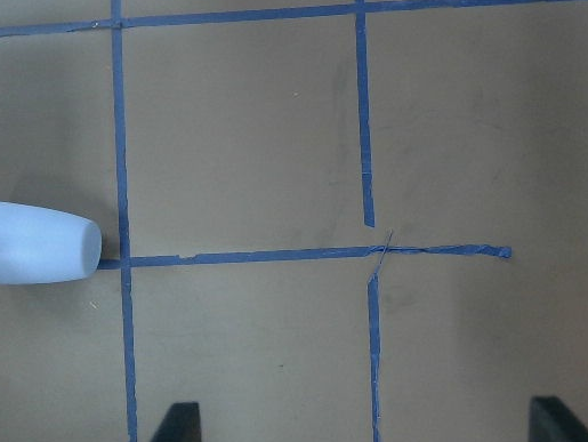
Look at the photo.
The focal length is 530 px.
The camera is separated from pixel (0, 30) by 0.54 metres.
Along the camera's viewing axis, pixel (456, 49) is 0.50 metres out.
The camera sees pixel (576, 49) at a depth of 0.49 metres.
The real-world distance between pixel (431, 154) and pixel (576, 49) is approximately 0.17 metres.
